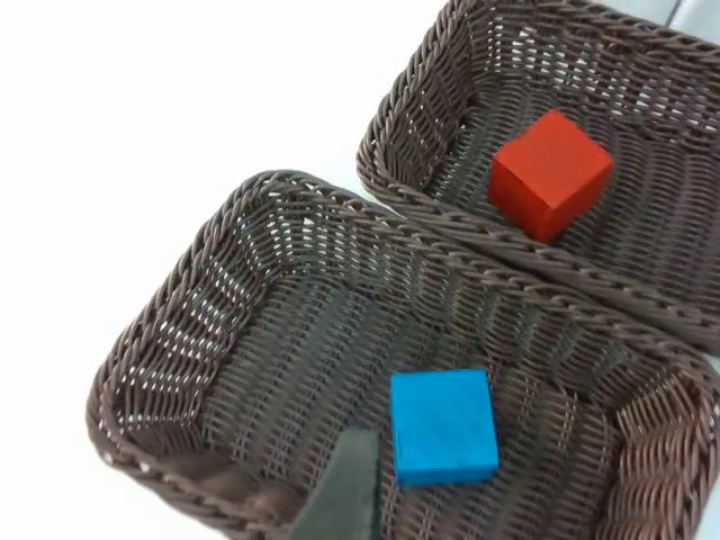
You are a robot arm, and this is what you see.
Of the point at (663,473) and the point at (72,245), the one in front from the camera's view is the point at (663,473).
Of the point at (666,453) and the point at (137,63), the one in front from the camera's view is the point at (666,453).
The straight-line distance between the point at (137,63) and the point at (594,513) is 44cm.
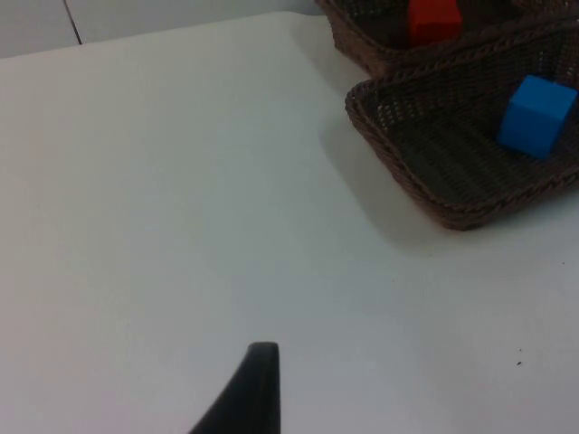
Of the point at (331,323) and the point at (134,128), the one in front from the camera's view is the point at (331,323).
Of the point at (137,229) and the point at (203,343), the one in front from the camera's view is the point at (203,343).
The straight-line distance between the point at (163,307) and the point at (331,323) is 14cm.
